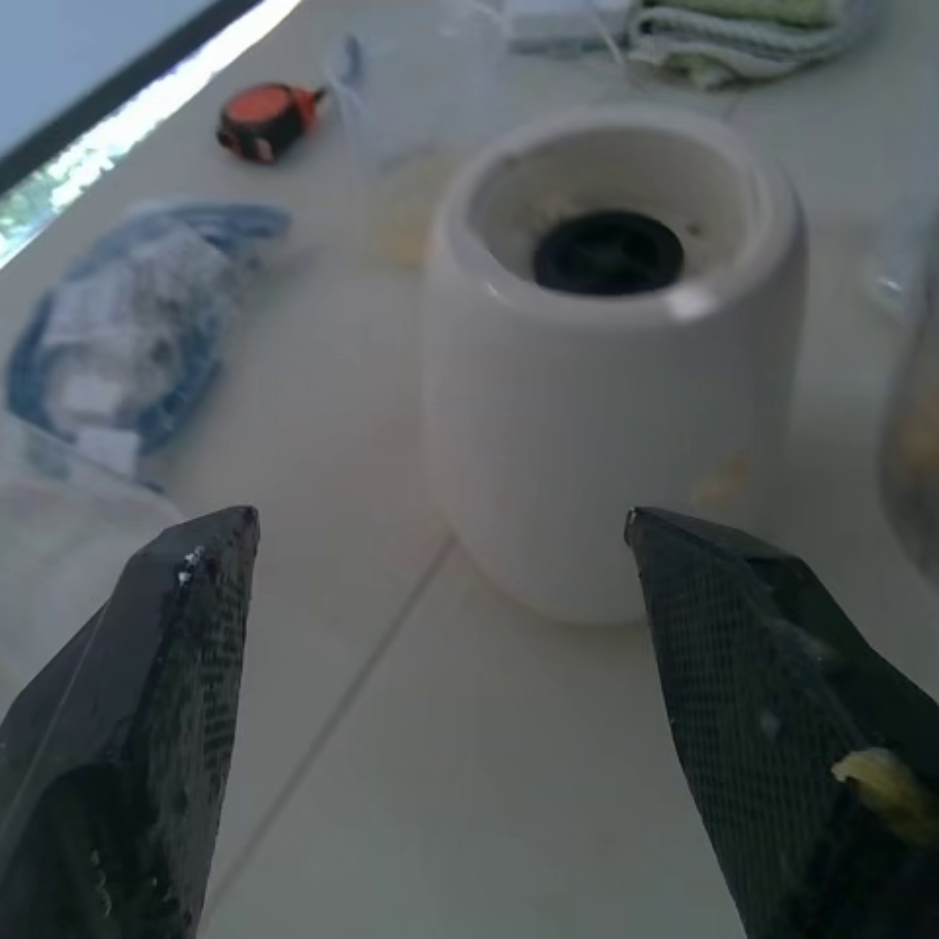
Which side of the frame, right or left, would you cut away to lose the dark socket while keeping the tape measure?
right

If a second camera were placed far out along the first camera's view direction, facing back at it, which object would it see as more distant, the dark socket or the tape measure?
the dark socket

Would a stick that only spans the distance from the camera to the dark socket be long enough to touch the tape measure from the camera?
no

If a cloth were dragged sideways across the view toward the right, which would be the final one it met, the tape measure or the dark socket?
the dark socket

